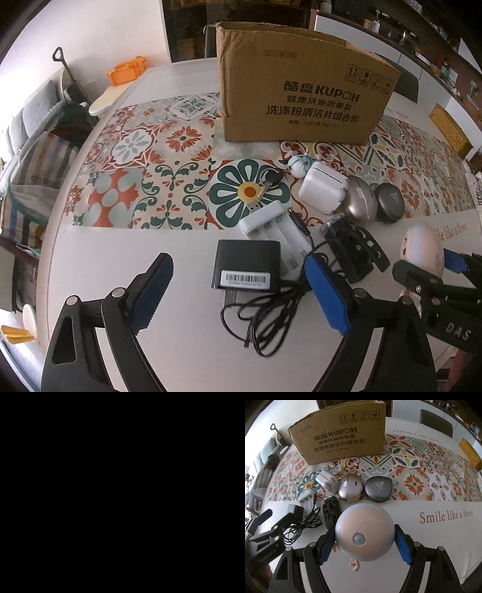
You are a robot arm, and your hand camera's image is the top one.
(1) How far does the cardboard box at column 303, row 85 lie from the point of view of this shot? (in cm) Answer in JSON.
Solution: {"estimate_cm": 16.4}
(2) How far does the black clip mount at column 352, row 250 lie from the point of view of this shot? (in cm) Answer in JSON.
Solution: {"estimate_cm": 14.7}
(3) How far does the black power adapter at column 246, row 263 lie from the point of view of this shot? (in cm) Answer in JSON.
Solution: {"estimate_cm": 13.5}
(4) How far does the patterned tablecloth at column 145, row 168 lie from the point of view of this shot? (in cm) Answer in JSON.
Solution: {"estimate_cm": 22.6}
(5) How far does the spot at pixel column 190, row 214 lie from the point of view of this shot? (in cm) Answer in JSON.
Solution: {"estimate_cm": 19.2}
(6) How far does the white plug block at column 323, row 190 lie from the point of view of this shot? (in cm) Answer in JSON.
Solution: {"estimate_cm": 16.2}
